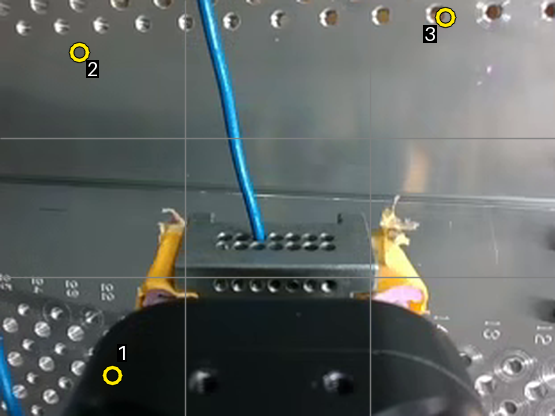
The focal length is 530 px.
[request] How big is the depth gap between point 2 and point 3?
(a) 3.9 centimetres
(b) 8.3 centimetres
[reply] a
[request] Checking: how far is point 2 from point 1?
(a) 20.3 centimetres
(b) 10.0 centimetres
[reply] a
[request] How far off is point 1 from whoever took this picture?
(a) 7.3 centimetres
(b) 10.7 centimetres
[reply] a
